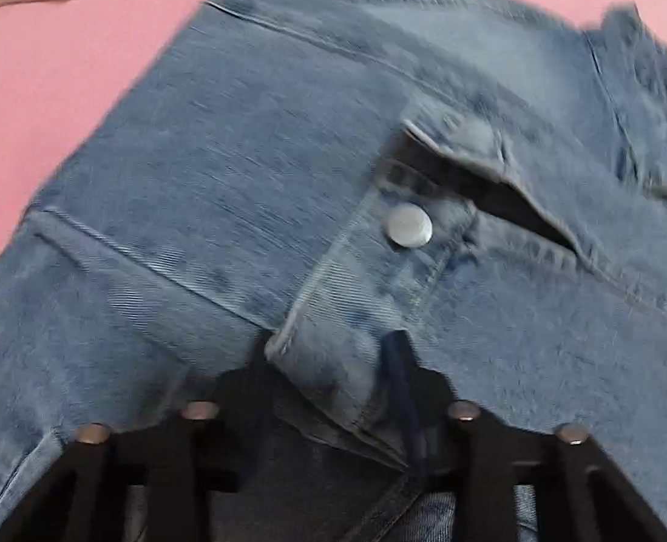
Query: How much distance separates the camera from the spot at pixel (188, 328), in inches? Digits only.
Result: 7
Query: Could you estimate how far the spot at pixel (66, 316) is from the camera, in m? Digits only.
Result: 0.19
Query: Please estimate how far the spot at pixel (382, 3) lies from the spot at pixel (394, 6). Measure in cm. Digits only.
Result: 1
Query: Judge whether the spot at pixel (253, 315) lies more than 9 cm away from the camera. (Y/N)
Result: Y.
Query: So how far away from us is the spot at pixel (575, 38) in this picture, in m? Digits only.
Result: 0.29
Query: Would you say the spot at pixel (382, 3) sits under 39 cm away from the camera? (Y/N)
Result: Y.
